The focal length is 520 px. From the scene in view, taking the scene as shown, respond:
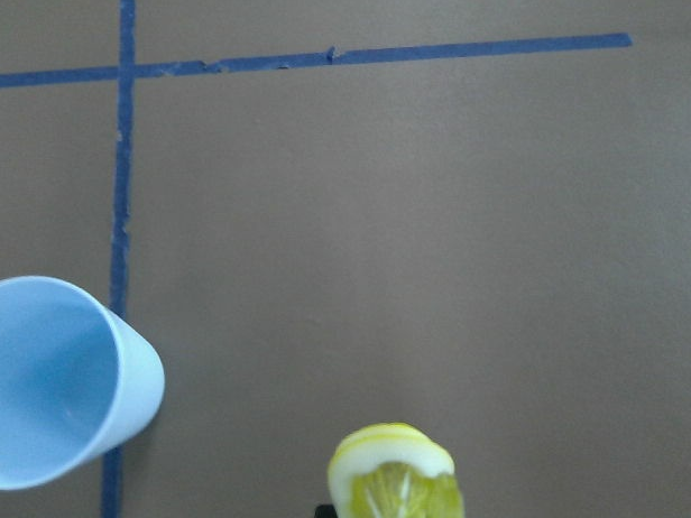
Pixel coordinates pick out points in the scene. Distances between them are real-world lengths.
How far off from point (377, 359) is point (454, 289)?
0.058 m

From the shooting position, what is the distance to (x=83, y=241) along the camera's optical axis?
0.961 feet

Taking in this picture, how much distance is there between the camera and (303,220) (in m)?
0.298

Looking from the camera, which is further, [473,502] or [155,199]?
[155,199]

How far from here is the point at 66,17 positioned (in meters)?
0.332

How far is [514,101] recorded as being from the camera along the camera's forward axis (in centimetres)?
32.0

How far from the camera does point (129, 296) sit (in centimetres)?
28.5

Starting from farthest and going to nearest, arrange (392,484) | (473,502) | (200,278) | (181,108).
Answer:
(181,108), (200,278), (473,502), (392,484)

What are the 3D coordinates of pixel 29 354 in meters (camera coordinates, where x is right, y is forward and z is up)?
(-0.148, 0.241, -0.045)

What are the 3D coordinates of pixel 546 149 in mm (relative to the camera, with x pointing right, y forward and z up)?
(121, 311, 66)

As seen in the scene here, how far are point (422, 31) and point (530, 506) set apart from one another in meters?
0.282

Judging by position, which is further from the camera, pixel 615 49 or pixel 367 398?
pixel 615 49

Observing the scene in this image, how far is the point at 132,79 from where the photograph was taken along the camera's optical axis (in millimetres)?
321

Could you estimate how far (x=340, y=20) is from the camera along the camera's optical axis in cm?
33.4

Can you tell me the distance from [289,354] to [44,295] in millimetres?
120

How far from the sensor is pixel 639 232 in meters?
0.298

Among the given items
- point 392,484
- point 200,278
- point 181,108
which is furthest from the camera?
point 181,108

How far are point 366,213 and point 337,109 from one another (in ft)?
0.229

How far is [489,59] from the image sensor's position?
32.8cm

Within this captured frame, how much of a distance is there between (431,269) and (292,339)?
8.6cm

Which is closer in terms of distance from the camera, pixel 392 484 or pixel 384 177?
pixel 392 484

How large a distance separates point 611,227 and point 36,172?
337 mm

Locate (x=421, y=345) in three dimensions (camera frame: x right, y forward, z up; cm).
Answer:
(4.1, 28.0, -4.7)
